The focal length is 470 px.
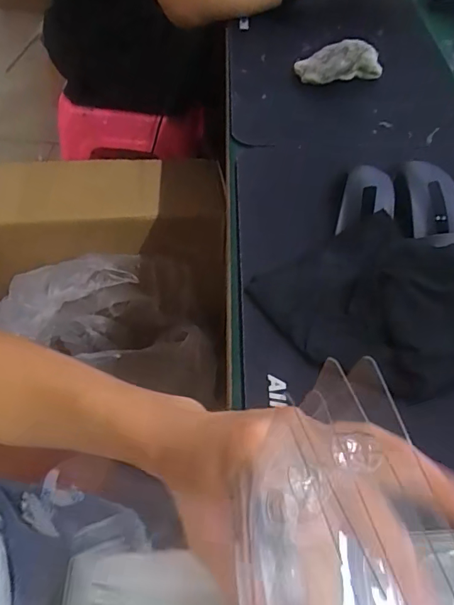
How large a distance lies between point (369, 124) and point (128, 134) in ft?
2.006

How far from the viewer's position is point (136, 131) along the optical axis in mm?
1017

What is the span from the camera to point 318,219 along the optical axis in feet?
1.537

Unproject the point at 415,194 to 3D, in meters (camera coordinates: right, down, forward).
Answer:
(0.181, -0.104, 0.451)

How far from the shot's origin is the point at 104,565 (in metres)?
0.348

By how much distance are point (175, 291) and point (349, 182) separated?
51.2 centimetres

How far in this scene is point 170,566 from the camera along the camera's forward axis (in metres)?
0.342

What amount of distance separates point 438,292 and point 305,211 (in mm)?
158

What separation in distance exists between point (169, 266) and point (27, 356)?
22.31 inches

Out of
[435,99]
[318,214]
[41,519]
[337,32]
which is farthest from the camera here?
[337,32]

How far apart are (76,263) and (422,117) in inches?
21.63

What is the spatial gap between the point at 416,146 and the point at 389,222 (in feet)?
0.560

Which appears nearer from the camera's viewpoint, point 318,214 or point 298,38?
point 318,214

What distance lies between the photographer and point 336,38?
63.0 cm

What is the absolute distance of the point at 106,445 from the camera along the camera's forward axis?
0.268 m

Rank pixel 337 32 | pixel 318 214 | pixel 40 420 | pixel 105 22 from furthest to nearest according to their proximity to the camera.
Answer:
pixel 105 22 → pixel 337 32 → pixel 318 214 → pixel 40 420

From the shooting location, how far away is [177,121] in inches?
40.25

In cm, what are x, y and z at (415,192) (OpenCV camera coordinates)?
(18.1, -10.6, 45.2)

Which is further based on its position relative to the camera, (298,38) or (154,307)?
(154,307)

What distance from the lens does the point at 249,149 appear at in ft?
1.737

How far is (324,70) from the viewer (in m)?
0.598

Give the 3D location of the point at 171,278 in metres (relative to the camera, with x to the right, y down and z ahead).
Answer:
(-0.106, -0.046, 0.902)

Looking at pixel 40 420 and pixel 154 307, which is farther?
pixel 154 307
